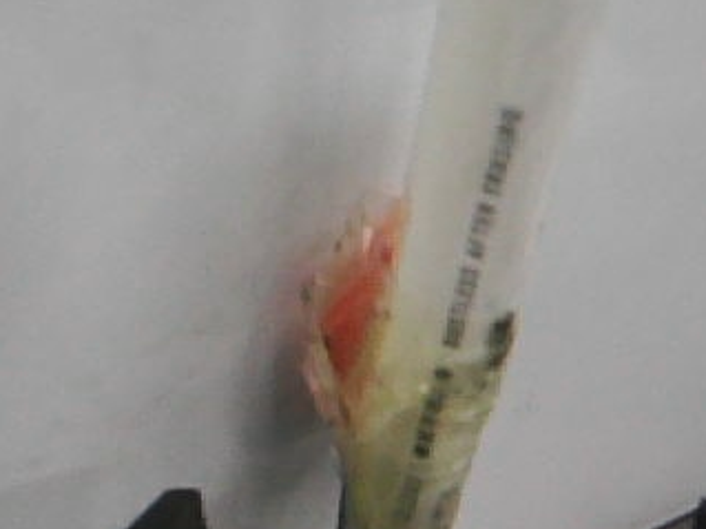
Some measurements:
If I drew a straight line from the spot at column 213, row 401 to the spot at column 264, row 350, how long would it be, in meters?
My estimate is 0.010 meters.
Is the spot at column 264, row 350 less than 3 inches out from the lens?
no
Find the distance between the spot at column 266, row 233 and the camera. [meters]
Estimated at 0.133 meters.
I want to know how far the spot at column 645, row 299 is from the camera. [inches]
Roughly 7.3 inches.
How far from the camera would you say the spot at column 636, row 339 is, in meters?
It's roughly 0.192 meters from the lens.
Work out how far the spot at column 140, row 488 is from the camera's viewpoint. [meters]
Somewhere near 0.149 meters.
